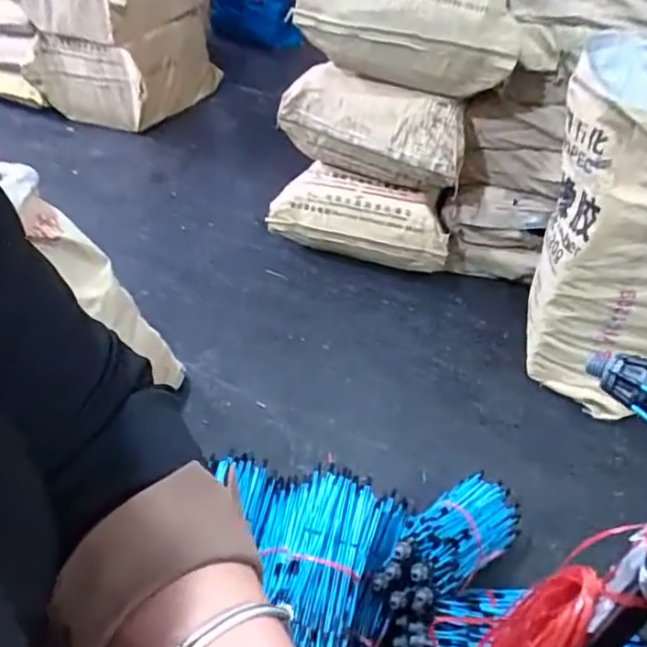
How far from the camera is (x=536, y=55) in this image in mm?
1455

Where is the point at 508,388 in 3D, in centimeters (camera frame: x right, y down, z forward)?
(47.2, 16.5, 158.3)

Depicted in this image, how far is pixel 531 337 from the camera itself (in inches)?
60.37

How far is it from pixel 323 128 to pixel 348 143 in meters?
0.09

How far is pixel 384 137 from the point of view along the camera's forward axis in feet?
5.46

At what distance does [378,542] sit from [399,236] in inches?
40.67

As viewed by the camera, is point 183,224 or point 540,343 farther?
point 183,224

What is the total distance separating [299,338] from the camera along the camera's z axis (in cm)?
175.5

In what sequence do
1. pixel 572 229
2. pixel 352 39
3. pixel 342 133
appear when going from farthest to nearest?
pixel 342 133
pixel 352 39
pixel 572 229

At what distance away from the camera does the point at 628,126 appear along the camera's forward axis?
1.14m

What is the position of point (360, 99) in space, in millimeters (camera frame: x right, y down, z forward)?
(103, -623, 1722)

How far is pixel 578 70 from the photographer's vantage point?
126.3cm

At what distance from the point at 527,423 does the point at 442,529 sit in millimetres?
611

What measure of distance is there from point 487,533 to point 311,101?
1338 mm

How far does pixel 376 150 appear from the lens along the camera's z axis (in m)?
1.76

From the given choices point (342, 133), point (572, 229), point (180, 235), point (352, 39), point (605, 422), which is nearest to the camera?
point (572, 229)

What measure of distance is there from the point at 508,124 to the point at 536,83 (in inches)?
6.27

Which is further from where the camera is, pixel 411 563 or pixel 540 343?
pixel 540 343

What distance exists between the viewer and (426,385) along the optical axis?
1.64m

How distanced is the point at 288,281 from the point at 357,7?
2.583 feet

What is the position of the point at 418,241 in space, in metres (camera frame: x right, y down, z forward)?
(0.281, -0.243, 1.837)

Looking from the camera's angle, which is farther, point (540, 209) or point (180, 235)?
point (180, 235)

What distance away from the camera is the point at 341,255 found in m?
1.98
